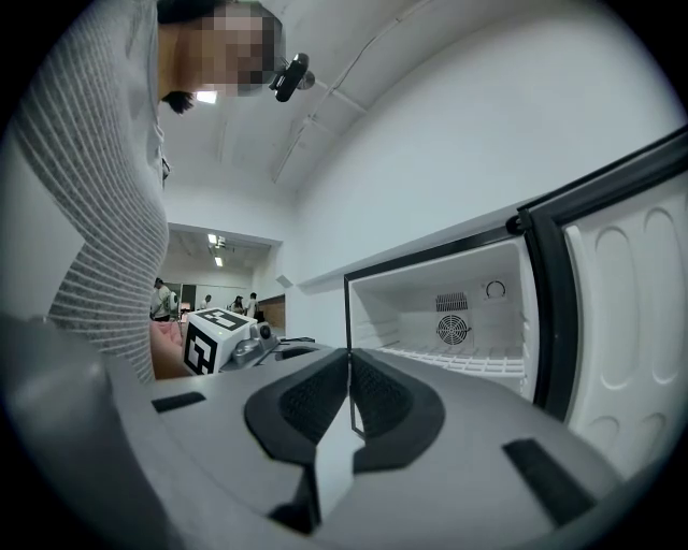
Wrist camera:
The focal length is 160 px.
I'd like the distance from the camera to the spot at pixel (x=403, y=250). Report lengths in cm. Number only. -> 100.9
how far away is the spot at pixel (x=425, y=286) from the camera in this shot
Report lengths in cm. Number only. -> 44.0
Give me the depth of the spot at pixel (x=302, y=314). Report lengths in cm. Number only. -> 211.0
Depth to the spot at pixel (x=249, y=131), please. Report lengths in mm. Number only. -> 1550
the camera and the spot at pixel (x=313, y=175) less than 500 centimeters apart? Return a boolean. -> true
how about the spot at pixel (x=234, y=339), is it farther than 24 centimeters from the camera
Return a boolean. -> false
